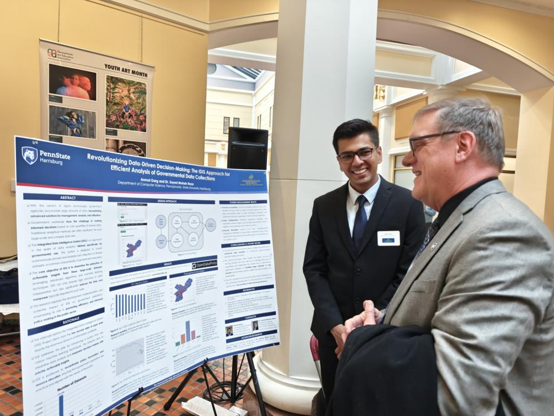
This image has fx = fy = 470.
Prompt: Can you estimate how wide the young man in dark suit at column 357, row 241 actually is?
Response: 0.39m or so.

Prompt: camera to the young man in dark suit at column 357, row 241 distance pls
Response: It's 1.70m away.

Prompt: Estimate how far from the lens the man's eyeglasses at column 426, row 137 is.
Response: Roughly 1.11m from the viewpoint.

